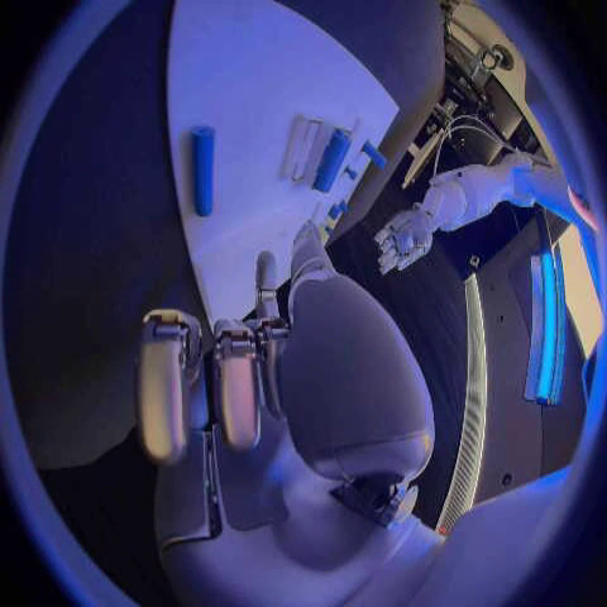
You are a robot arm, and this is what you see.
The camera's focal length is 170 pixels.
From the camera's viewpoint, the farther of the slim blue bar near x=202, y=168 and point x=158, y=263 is point x=158, y=263.
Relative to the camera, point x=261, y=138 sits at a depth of five inches.
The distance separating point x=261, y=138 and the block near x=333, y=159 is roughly three inches.
